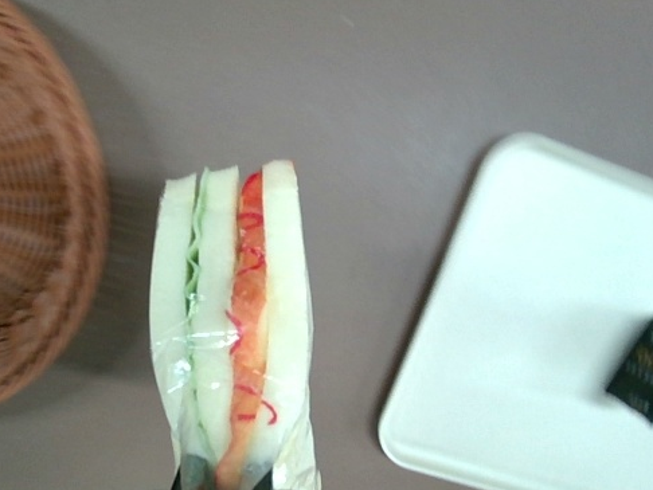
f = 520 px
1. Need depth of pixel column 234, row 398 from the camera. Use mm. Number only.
127
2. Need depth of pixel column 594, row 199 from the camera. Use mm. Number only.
398
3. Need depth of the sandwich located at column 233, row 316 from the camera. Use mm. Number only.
132
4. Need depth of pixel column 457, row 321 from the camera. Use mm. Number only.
397
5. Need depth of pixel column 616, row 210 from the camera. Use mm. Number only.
401
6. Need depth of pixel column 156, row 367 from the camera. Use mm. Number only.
130
